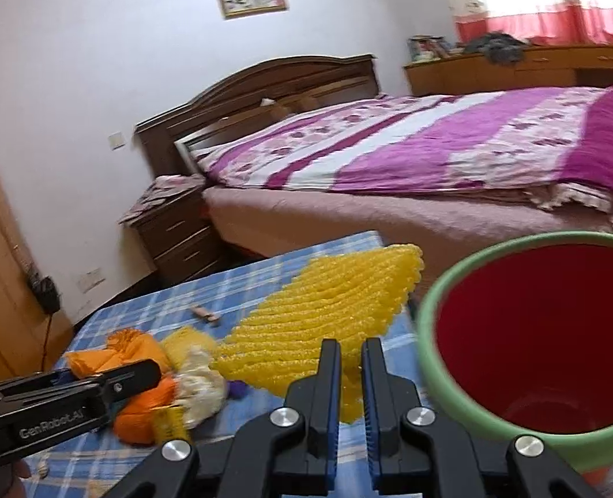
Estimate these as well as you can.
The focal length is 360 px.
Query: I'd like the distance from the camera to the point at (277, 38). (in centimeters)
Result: 235 cm
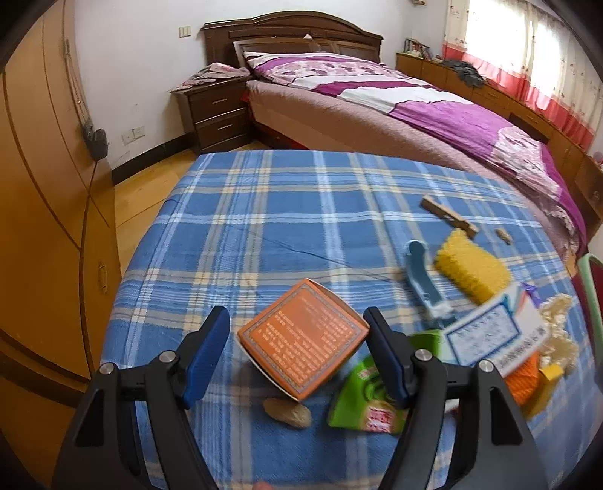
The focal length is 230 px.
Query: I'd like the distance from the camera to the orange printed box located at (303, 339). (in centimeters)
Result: 10 cm
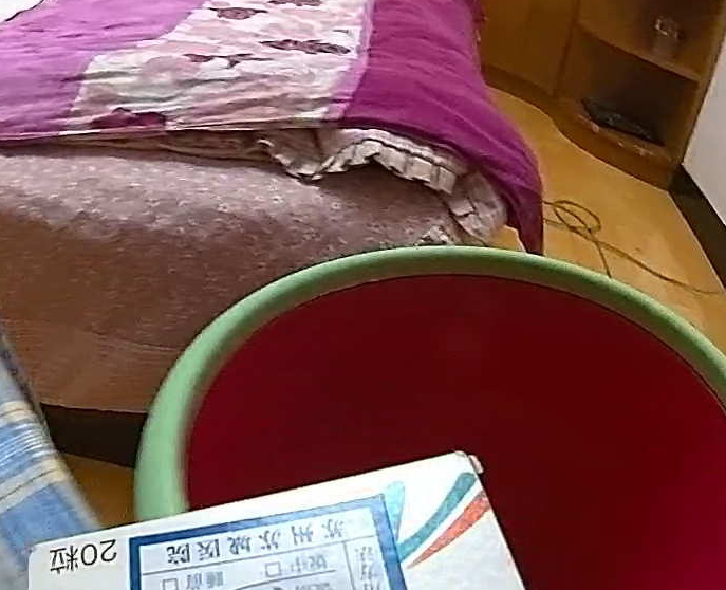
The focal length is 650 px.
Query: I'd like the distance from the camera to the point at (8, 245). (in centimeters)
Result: 61 cm
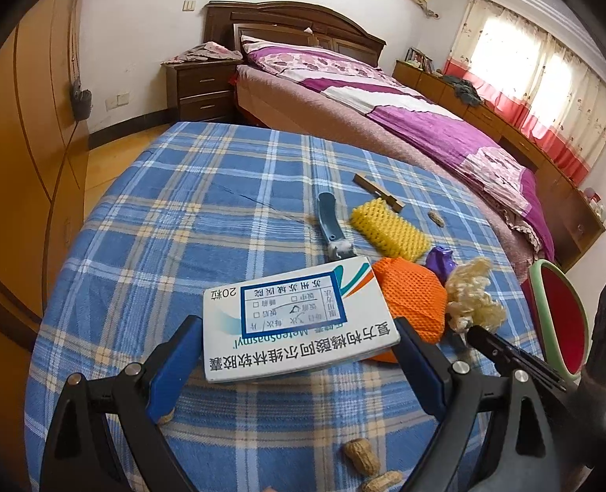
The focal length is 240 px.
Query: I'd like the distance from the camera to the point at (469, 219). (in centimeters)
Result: 33 cm
